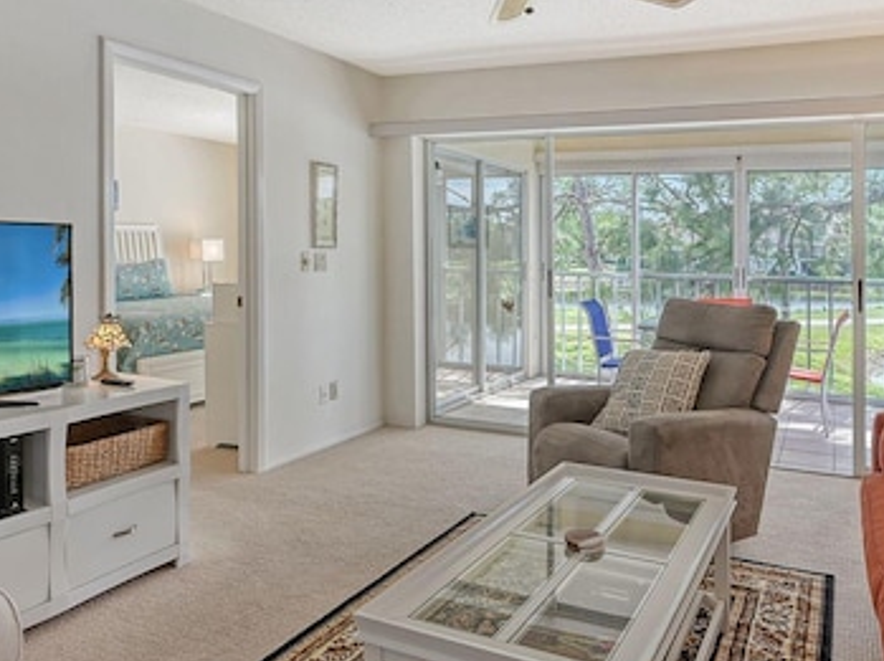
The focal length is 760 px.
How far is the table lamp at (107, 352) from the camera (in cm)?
290.4
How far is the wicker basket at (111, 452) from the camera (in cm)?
276.7
